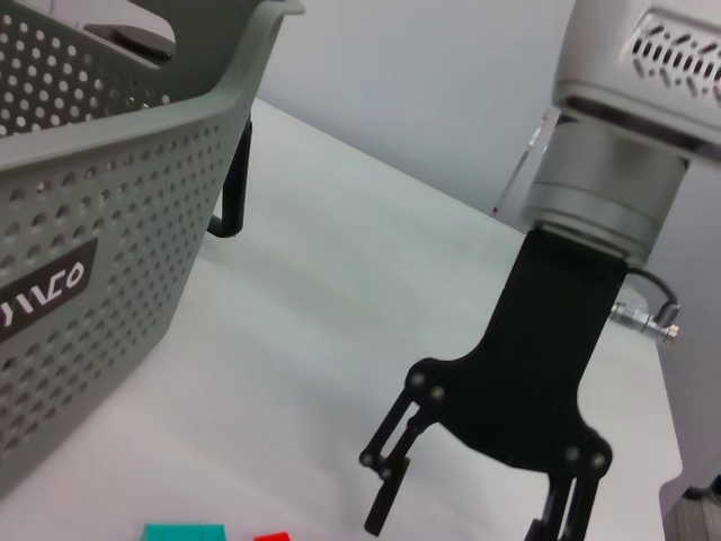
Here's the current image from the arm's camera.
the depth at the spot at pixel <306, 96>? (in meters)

Its depth is about 0.895m.

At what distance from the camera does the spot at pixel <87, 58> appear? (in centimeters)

Roughly 37.1cm from the viewpoint.

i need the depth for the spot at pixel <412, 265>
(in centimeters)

The spot at pixel <412, 265> sits about 61.7cm away.

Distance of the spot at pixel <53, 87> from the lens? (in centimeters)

38.0cm from the camera.

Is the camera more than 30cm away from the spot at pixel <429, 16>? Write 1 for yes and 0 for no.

1

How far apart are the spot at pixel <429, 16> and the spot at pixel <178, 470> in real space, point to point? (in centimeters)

They're about 67.1cm apart.

